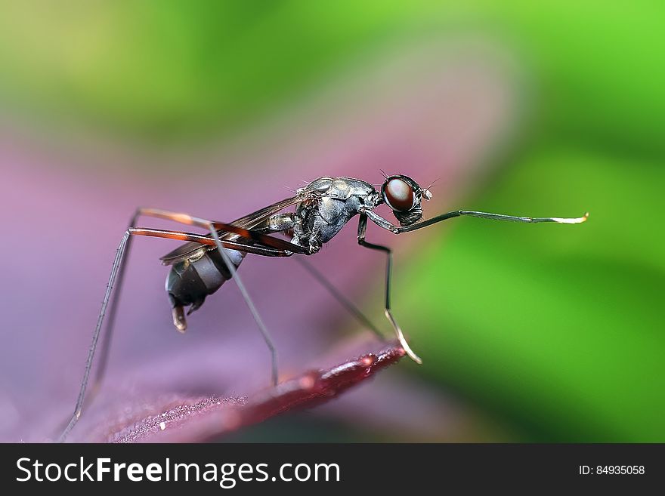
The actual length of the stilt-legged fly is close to 1.4 cm.
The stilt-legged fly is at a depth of 2.9 cm.
